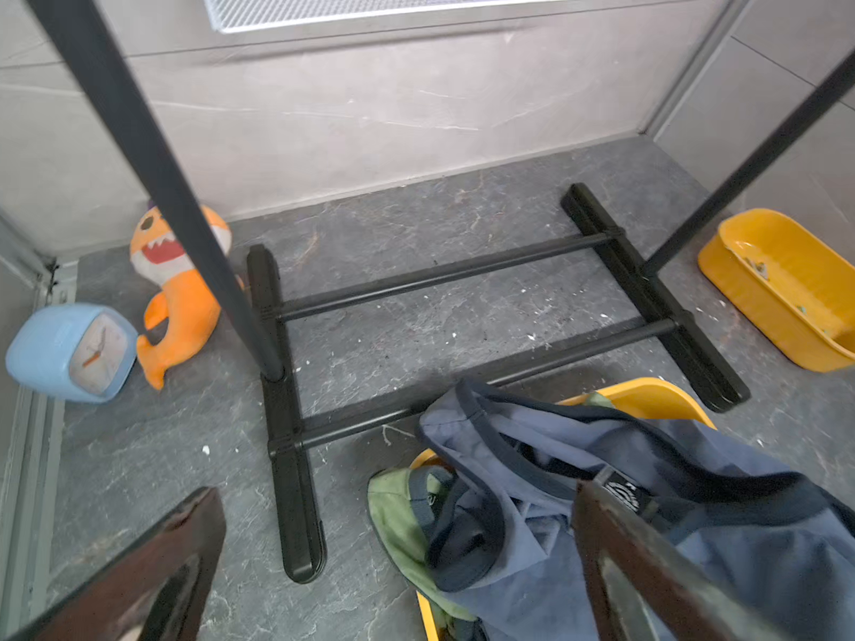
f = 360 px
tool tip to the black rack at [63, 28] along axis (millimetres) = 107
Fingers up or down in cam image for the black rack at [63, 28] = up
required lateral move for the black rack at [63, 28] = left
